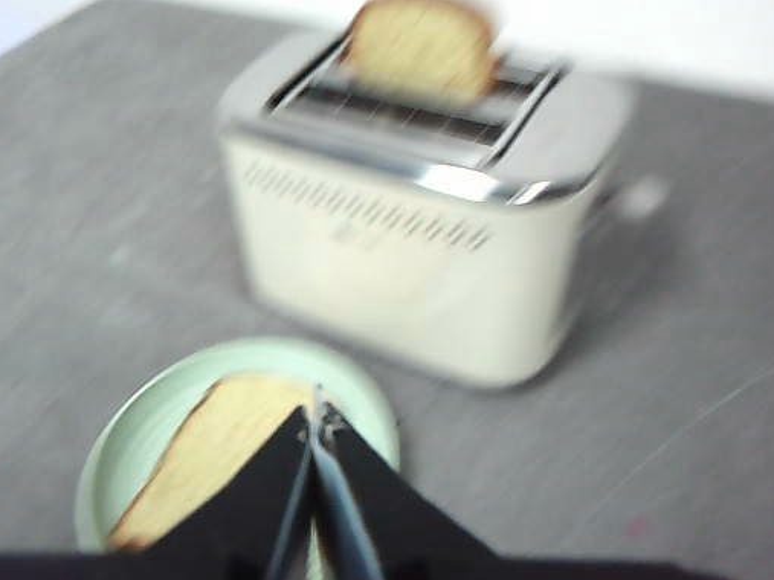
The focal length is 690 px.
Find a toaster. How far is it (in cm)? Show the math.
Position in the image: (411, 226)
Opposite edges: (218, 138), (580, 241)
Span in the image = √((580 - 218)² + (241 - 138)²) = 376 px
Physical span ≈ 23.6 cm
Depth = focal length · physical span / span in the image = 690 · 23.6 / 376 = 43.3 cm
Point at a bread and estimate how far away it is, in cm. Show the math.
Position in the image: (237, 414)
Opposite edges: (108, 545), (276, 377)
Span in the image = √((276 - 108)² + (545 - 377)²) = 238 px
Physical span ≈ 15.1 cm
Depth = focal length · physical span / span in the image = 690 · 15.1 / 238 = 43.8 cm
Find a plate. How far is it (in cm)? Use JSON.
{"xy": [125, 452], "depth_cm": 47.3}
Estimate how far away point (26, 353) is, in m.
0.560
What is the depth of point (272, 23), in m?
0.955
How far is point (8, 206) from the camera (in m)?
0.706
